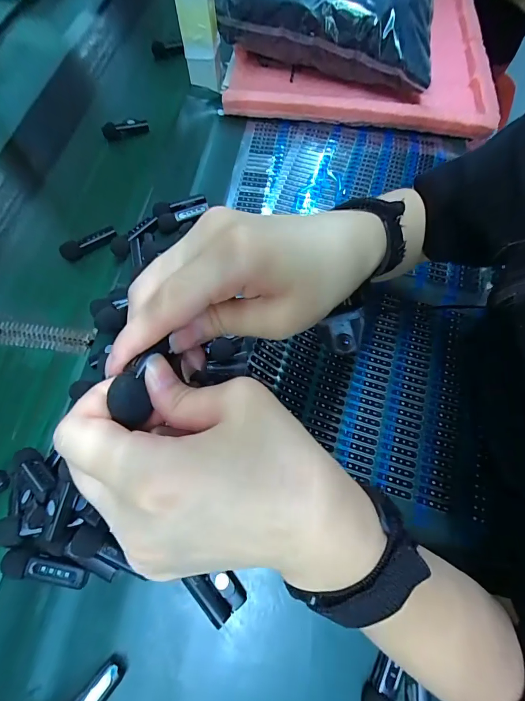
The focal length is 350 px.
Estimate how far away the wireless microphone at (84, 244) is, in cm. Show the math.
Edge pixels: (61, 256), (115, 229)
Real size across the view: about 7.0 cm
Size in the image = sqrt((115 - 61)^2 + (256 - 229)^2) = 60 px
Depth = focal length * real size / size in the image = 350 * 7.0 / 60 = 40.8 cm
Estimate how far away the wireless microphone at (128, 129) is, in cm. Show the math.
Edge pixels: (102, 133), (149, 126)
Real size across the view: about 6.7 cm
Size in the image = sqrt((149 - 102)^2 + (133 - 126)^2) = 48 px
Depth = focal length * real size / size in the image = 350 * 6.7 / 48 = 48.9 cm
